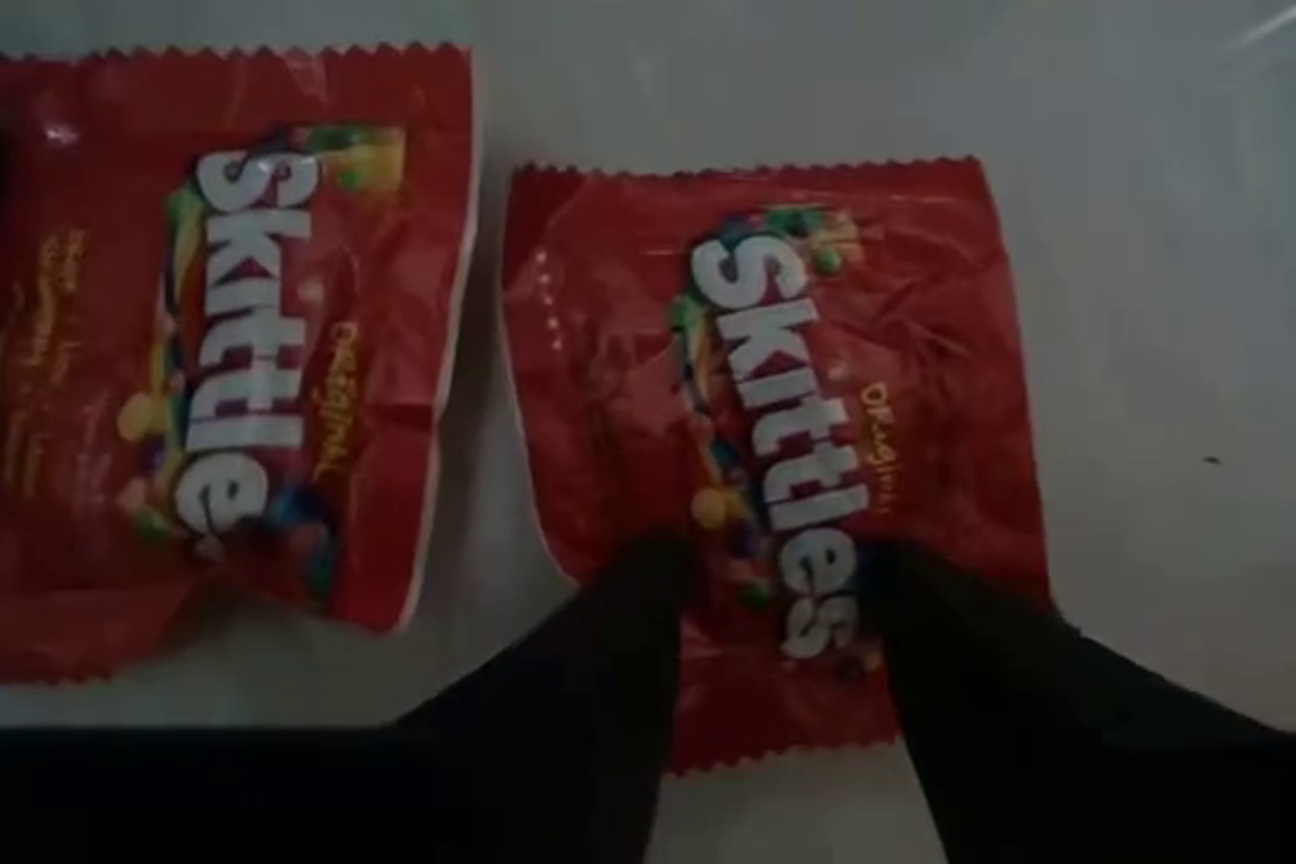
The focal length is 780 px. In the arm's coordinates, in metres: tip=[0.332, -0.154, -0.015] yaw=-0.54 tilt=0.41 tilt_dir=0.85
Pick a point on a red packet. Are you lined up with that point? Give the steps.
Red packet: at (764, 320)
Going straight down, the gripper lands at: (785, 570)
Error right in the picture ~ -0.005 m
Error up in the picture ~ 0.032 m
Picture right, in the arm's axes = (cos(yaw), sin(yaw)) = (cos(-0.54), sin(-0.54)) = (0.858, -0.514)
Picture up, in the arm's axes = (-sin(yaw), cos(yaw)) = (0.514, 0.858)
Move = error right * picture right + error up * picture up = -0.005 * (0.858, -0.514) + 0.032 * (0.514, 0.858) = (0.012, 0.030) m
New position = tip + move = (0.332, -0.154) + (0.012, 0.030) = (0.344, -0.124) m
Length of the move = sqrt(0.012**2 + 0.030**2) = 0.032 m
Lined up (within 0.02 m)? 0.032 >= 0.02, so no
